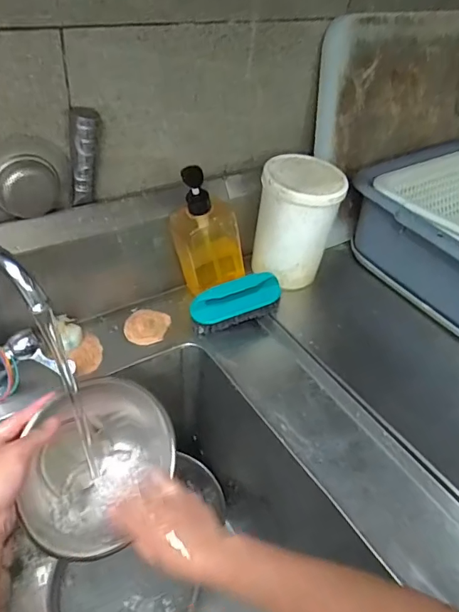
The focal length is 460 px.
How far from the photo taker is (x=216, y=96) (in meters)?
0.590

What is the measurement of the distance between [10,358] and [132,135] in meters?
0.300

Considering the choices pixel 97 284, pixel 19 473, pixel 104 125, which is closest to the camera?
pixel 19 473

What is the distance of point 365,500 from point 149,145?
485 millimetres

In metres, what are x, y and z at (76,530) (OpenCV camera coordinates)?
(-0.160, 0.235, 0.476)

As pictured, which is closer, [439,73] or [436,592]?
[436,592]

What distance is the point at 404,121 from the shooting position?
2.528ft

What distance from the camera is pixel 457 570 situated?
44.9cm

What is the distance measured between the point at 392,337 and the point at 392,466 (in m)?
0.275

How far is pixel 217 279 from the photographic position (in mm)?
689

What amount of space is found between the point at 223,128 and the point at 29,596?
731 mm

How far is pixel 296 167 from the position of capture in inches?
25.47

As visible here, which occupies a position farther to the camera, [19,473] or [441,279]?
[441,279]

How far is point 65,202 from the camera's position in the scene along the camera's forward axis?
542mm

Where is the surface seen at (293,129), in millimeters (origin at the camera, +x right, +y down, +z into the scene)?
(99, -274, 706)

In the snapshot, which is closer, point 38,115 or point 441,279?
point 38,115

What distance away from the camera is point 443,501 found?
1.603 feet

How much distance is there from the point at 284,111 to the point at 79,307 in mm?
414

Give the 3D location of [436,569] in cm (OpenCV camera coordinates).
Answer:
(20.2, 25.7, 44.3)

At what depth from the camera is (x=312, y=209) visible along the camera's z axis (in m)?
0.599

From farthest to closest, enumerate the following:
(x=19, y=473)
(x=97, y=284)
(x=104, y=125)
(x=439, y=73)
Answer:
(x=439, y=73) → (x=97, y=284) → (x=104, y=125) → (x=19, y=473)

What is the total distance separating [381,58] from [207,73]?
11.21 inches

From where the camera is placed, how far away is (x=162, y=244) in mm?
635
